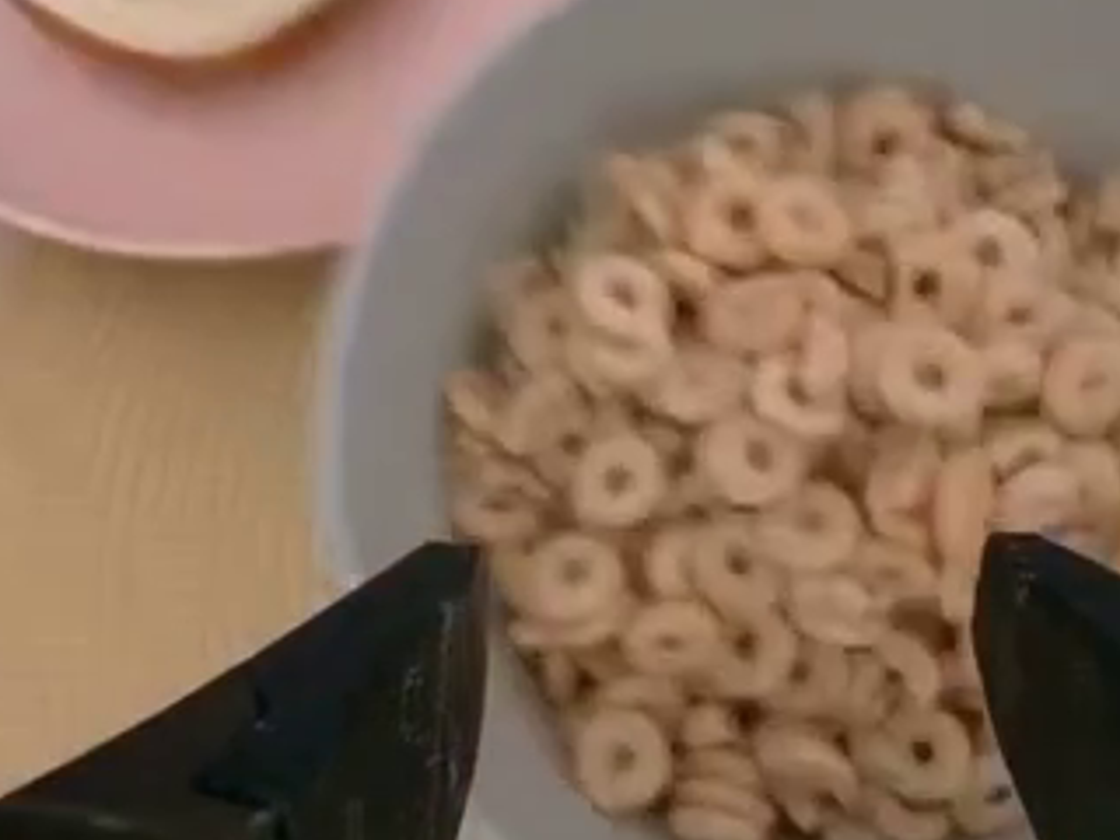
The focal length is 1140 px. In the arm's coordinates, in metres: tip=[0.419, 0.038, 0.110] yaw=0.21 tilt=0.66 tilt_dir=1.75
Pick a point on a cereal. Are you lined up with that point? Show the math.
Cereal: at (852, 358)
Where the gripper would land if lowered vertically: (700, 619)
Error right in the picture ≈ 0.023 m
Error up in the picture ≈ 0.038 m
Picture right, in the arm's axes = (cos(yaw), sin(yaw)) = (cos(0.21), sin(0.21)) = (0.978, 0.208)
Picture up, in the arm's axes = (-sin(yaw), cos(yaw)) = (-0.208, 0.978)
Move = error right · picture right + error up · picture up = 0.023 · (0.978, 0.208) + 0.038 · (-0.208, 0.978) = (0.015, 0.042) m
Goal = tip + move = (0.419, 0.038) + (0.015, 0.042) = (0.434, 0.080) m
Distance to move = √(0.015² + 0.042²) = 0.045 m
Lined up (within 0.02 m)? 0.045 ≥ 0.02, so no
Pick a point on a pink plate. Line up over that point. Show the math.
Pink plate: at (138, 159)
Where the gripper would land if lowered vertically: (700, 619)
Error right in the picture ≈ -0.110 m
Error up in the picture ≈ 0.094 m
Picture right, in the arm's axes = (cos(yaw), sin(yaw)) = (cos(0.21), sin(0.21)) = (0.978, 0.208)
Picture up, in the arm's axes = (-sin(yaw), cos(yaw)) = (-0.208, 0.978)
Move = error right · picture right + error up · picture up = -0.110 · (0.978, 0.208) + 0.094 · (-0.208, 0.978) = (-0.127, 0.069) m
Goal = tip + move = (0.419, 0.038) + (-0.127, 0.069) = (0.292, 0.107) m
Distance to move = √((-0.127)² + 0.069²) = 0.145 m
Lined up before moving (within 0.02 m)? 0.145 ≥ 0.02, so no
